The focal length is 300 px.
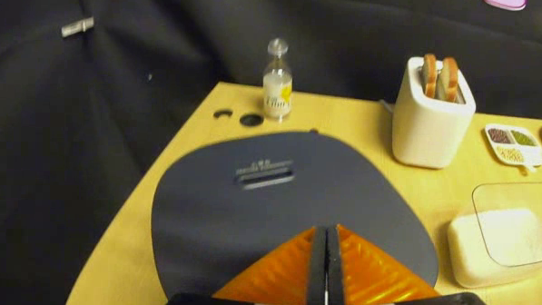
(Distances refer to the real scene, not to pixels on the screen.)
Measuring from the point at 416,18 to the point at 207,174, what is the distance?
642 mm

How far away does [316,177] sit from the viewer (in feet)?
0.80

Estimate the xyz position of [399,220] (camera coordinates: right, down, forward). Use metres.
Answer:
(0.094, 0.063, 0.201)

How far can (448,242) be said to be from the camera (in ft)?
1.28

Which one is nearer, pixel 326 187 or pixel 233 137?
pixel 326 187

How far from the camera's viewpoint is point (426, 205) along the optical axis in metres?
0.46

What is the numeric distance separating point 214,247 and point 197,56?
684mm

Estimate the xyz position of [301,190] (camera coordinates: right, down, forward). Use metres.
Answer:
(0.024, 0.035, 0.235)

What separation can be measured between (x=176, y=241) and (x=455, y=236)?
1.272 ft

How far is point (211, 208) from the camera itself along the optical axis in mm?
225

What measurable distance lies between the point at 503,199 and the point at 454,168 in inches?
6.20

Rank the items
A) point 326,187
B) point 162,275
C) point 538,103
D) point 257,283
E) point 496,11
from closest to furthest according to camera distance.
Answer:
point 257,283
point 162,275
point 326,187
point 496,11
point 538,103

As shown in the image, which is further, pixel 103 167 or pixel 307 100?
pixel 103 167

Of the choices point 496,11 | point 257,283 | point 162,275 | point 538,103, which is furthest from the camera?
point 538,103

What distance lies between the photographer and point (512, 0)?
454 mm

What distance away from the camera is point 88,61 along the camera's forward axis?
2.280 feet

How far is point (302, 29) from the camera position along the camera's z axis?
649mm

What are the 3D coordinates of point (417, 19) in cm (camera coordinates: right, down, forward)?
(35.2, -36.1, 56.9)

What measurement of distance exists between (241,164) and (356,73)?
56.3 cm

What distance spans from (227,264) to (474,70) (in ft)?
2.64

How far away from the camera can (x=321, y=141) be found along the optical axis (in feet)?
0.92

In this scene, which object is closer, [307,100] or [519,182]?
[519,182]

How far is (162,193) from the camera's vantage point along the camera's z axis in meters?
0.23
